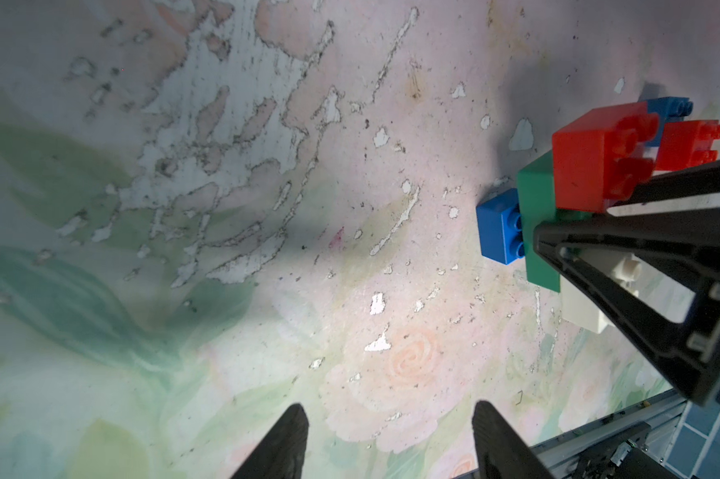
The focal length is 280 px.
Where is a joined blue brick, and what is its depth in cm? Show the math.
Position in the image: (499, 211)
Edge pixels: (496, 196), (504, 263)
Apparent span = √((504 − 496)² + (263 − 196)²) = 67 px
True span ≈ 3.7 cm
Distance from the camera = focal length × true span ÷ apparent span = 280 × 3.7 ÷ 67 = 15.5 cm
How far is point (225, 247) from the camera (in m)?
0.109
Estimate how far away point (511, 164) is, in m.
0.167
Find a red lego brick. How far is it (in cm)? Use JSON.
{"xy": [602, 166], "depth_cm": 10.2}
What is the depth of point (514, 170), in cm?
17.0
